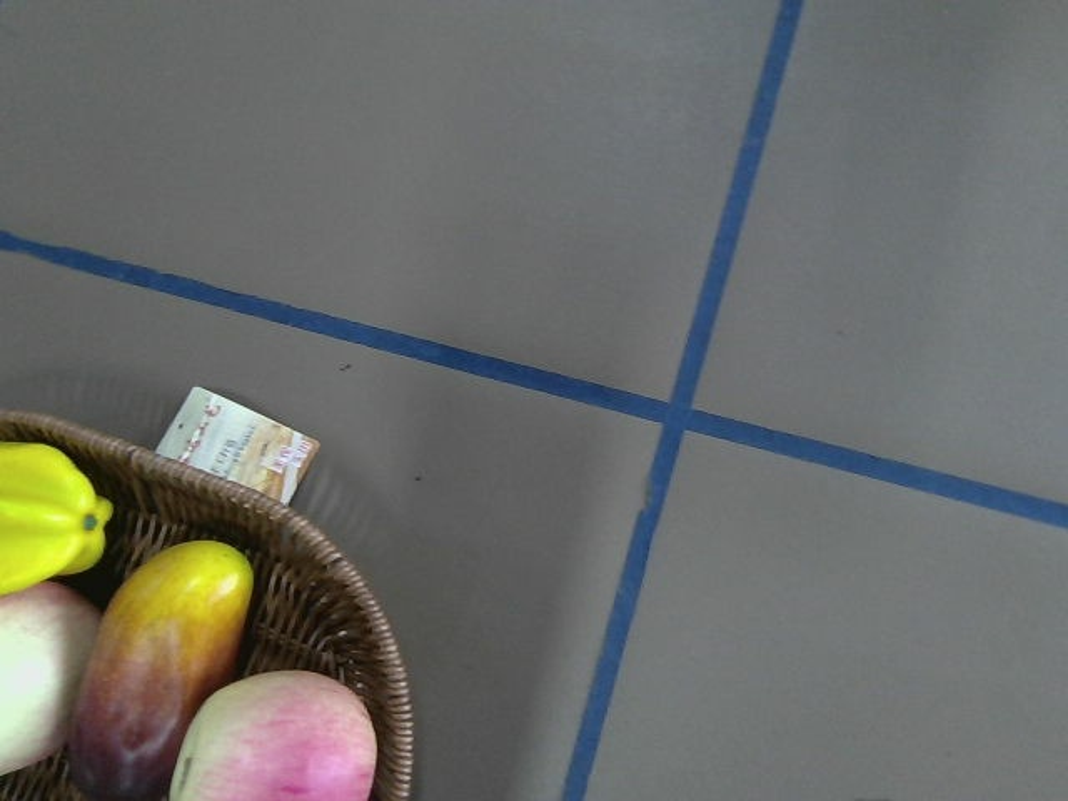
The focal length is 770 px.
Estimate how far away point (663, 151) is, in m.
0.357
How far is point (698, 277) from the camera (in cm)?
35.3
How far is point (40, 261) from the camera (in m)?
0.396
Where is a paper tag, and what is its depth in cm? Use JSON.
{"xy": [217, 434], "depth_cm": 36.9}
